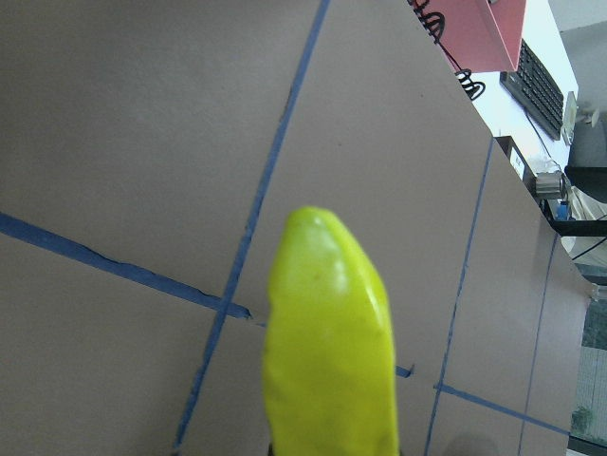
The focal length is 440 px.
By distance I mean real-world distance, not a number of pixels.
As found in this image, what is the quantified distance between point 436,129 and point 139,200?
0.417 m

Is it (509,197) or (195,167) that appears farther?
(509,197)

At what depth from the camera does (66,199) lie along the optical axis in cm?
26.0

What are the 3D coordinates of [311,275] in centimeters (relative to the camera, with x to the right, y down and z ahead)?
(0.2, 1.4, 13.9)

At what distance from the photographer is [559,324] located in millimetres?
1035

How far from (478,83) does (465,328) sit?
0.400 meters

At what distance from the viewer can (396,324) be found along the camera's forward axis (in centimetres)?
52.6

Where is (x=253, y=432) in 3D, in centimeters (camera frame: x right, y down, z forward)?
(-4.2, 17.0, 37.1)

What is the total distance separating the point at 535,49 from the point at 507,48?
0.499 meters

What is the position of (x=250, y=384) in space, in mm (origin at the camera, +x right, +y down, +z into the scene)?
(-44, 128, 367)

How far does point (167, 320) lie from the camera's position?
31.0cm

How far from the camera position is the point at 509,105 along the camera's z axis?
1.022 m

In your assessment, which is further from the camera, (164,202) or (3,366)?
(164,202)

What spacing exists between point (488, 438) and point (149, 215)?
2.339 ft

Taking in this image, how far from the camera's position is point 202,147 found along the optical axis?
0.325 m

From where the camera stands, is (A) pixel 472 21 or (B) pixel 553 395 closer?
(A) pixel 472 21

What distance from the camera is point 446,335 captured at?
62.0 centimetres

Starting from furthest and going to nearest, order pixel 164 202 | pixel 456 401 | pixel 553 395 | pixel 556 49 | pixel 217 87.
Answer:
pixel 556 49 > pixel 553 395 > pixel 456 401 > pixel 217 87 > pixel 164 202

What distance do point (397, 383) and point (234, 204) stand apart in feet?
1.057

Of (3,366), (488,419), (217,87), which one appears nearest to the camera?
(3,366)

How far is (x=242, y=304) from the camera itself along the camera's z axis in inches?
14.08

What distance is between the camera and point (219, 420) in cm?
34.5
